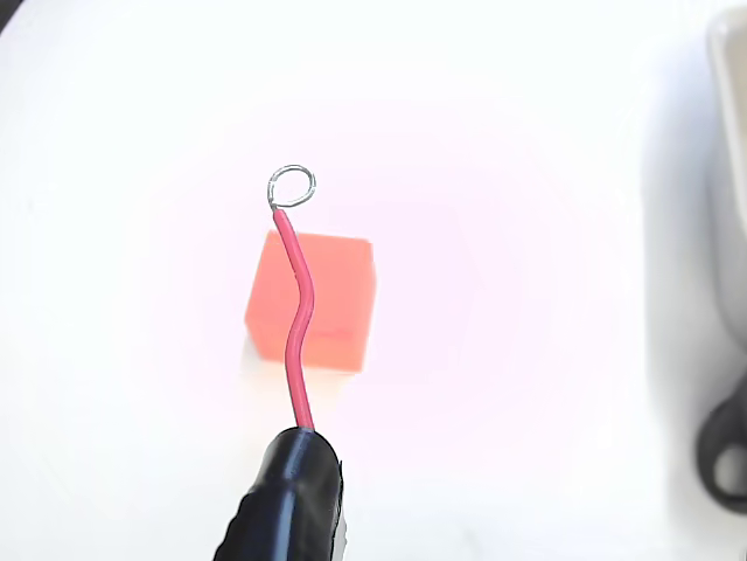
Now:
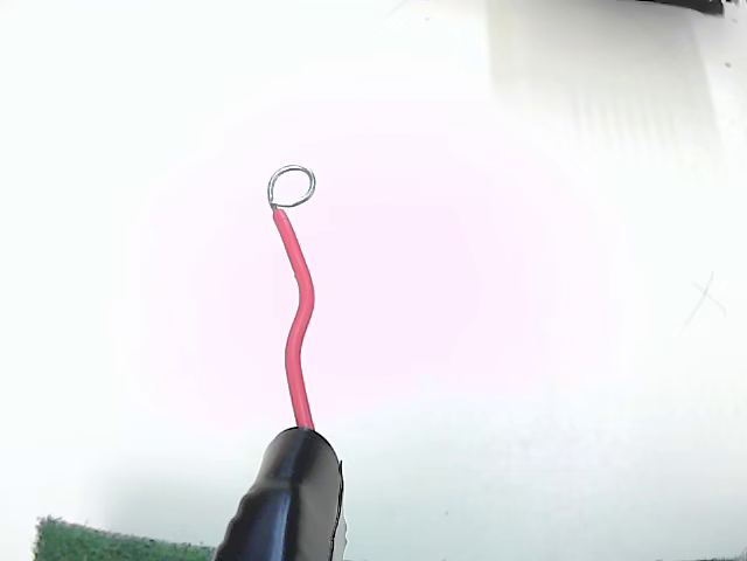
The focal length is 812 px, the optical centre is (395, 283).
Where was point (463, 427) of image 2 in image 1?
out of view
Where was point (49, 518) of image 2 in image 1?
out of view
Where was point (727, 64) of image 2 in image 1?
out of view
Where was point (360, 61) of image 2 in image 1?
out of view
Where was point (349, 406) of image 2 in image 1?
out of view
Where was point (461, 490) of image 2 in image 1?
out of view
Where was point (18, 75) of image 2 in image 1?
out of view
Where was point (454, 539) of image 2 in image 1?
out of view
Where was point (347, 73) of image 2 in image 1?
out of view
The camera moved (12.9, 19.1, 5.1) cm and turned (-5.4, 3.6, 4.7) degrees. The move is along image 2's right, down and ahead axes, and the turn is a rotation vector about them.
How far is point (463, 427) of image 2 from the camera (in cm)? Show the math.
Match in image 1: out of view, so can't triangulate
Depth ≈ 24.0 cm
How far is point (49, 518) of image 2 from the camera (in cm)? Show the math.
Match in image 1: out of view, so can't triangulate
Depth ≈ 22.4 cm
